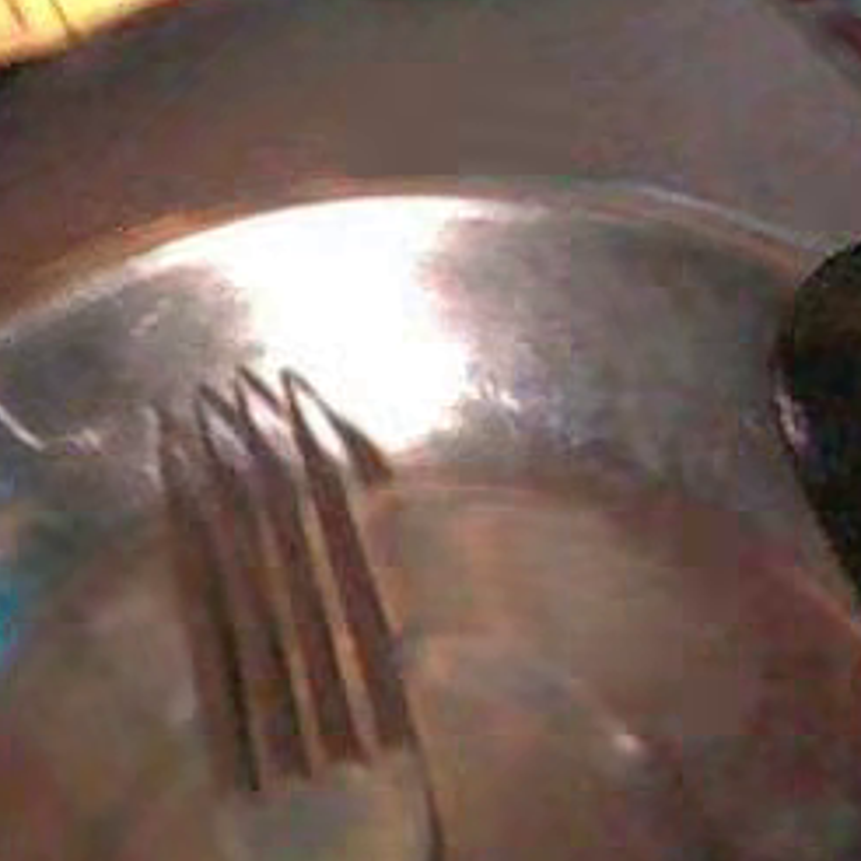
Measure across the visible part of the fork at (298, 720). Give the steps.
True span ≈ 2.5 cm
Opposite edges: (203, 735), (410, 703)
Span in the image = √((410 − 203)² + (735 − 703)²) = 209 px
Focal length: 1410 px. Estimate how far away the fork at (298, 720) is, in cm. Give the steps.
Depth = focal length × true span ÷ span in the image = 1410 × 2.5 ÷ 209 = 16.9 cm
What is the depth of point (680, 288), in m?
0.160
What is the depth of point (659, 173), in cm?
20.2
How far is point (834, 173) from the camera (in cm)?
19.6
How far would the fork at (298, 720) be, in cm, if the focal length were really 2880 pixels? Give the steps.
Depth = focal length × true span ÷ span in the image = 2880 × 2.5 ÷ 209 = 34.4 cm
